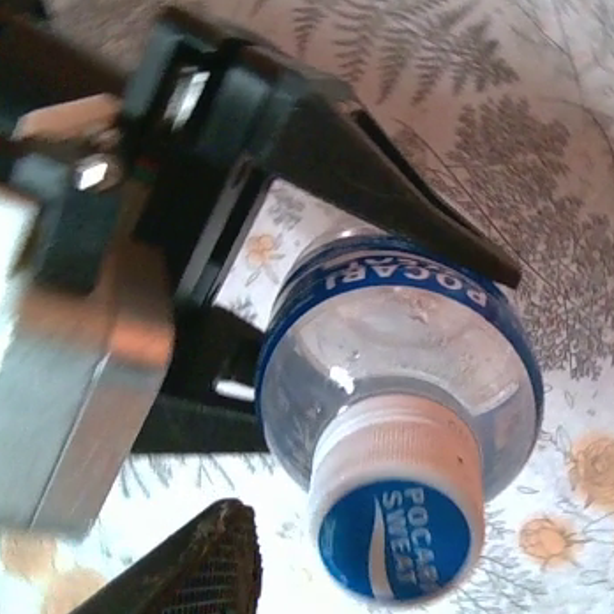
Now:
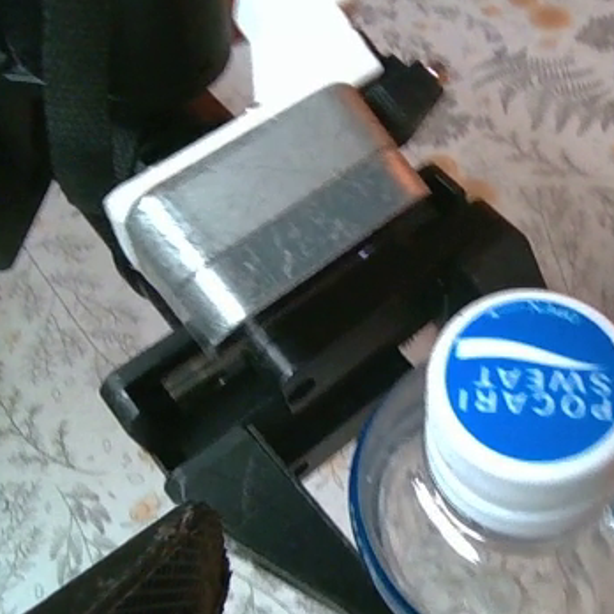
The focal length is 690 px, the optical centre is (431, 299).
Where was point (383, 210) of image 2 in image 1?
moved
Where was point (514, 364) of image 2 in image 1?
moved
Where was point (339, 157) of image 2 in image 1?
moved
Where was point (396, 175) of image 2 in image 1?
moved
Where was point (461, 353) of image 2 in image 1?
moved
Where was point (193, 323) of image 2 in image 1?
moved
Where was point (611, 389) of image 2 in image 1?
moved
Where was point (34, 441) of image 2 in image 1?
out of view
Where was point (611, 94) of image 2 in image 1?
out of view
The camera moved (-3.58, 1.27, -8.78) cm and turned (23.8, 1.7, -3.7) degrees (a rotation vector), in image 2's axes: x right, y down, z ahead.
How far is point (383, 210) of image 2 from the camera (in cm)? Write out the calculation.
In image 1: it moved, so can't triangulate
Depth ~ 10.2 cm
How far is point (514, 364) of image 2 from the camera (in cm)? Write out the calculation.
In image 1: it moved, so can't triangulate
Depth ~ 9.0 cm
